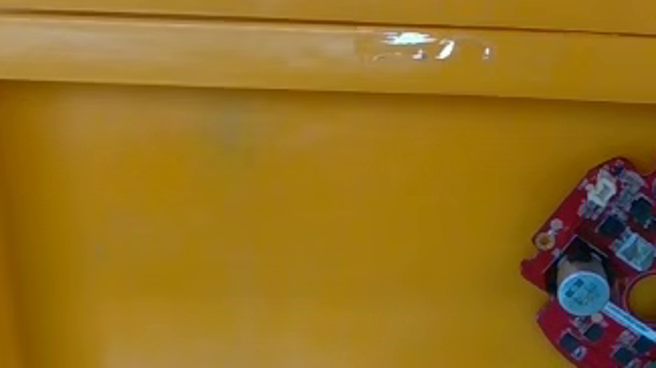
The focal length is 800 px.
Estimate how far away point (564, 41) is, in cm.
17.9
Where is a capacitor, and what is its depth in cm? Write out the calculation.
Pixel: (580, 286)
Edges: (584, 257), (584, 316)
Size in the image = 316 - 257 = 59 px
True size ≈ 1.8 cm
Depth = focal length · true size / size in the image = 800 · 1.8 / 59 = 24.4 cm
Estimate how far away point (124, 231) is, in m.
0.26
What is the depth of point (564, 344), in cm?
27.1
